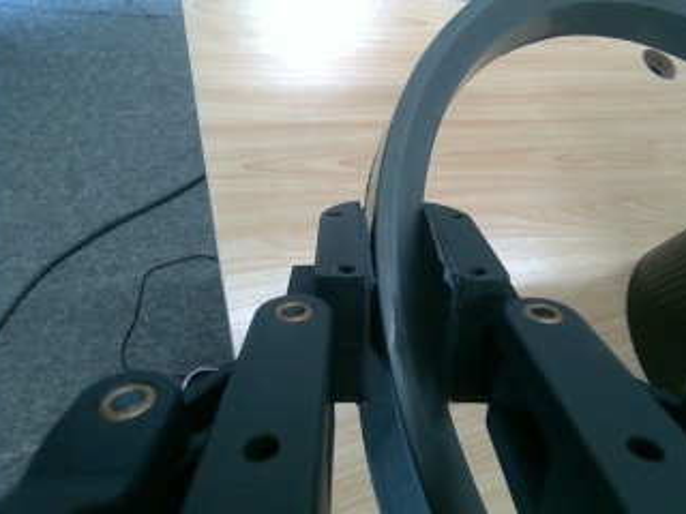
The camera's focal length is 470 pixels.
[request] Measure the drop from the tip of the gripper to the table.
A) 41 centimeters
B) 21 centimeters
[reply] B
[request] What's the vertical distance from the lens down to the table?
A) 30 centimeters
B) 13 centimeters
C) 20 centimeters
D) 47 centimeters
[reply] A
